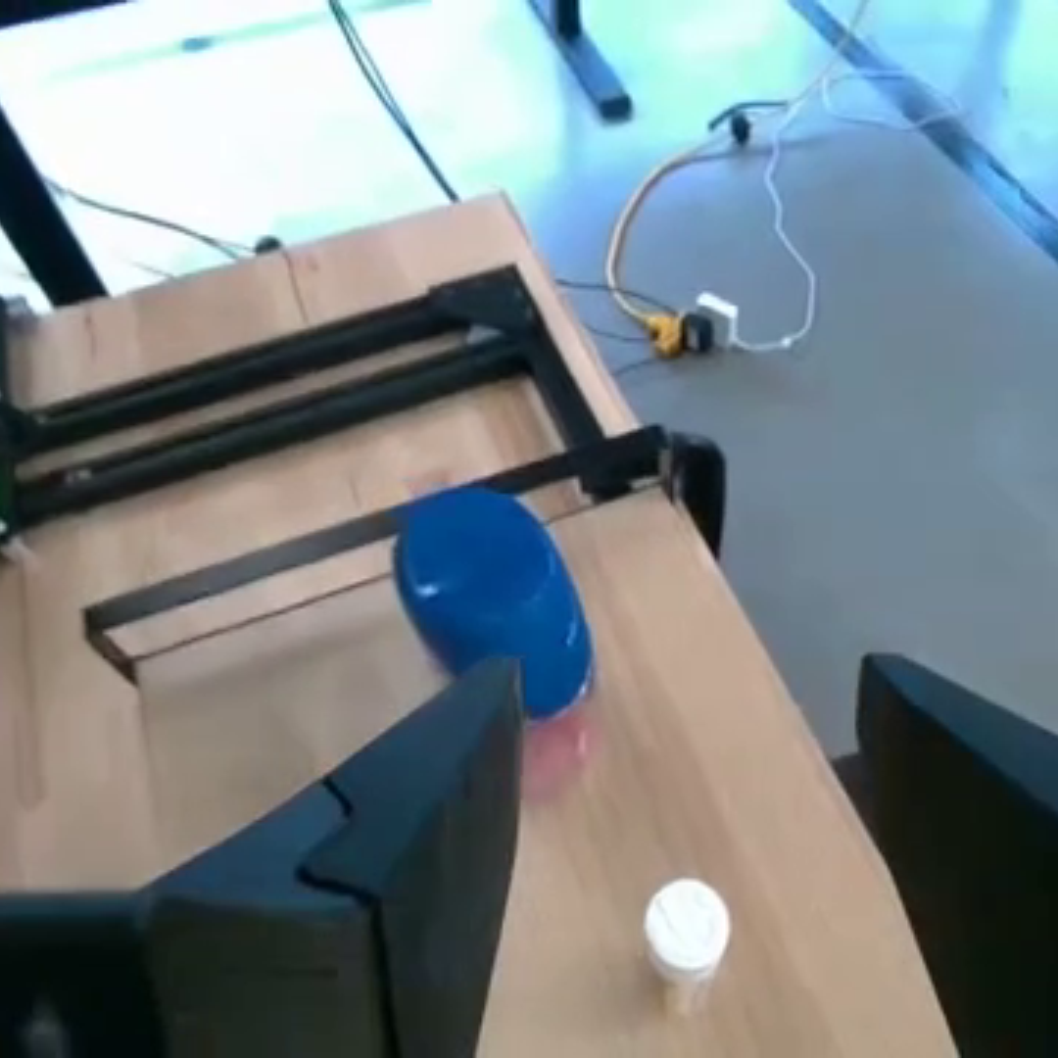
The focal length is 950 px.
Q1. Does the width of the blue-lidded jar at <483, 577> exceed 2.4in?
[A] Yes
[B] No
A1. [B] No

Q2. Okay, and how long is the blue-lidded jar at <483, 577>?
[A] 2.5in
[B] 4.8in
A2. [A] 2.5in

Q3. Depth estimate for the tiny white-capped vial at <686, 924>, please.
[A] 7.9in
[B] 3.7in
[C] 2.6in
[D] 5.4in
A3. [A] 7.9in

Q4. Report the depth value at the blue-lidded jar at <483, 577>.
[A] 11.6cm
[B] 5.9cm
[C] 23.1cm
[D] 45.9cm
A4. [C] 23.1cm

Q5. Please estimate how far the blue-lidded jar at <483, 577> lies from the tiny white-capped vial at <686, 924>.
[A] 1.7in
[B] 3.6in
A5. [B] 3.6in

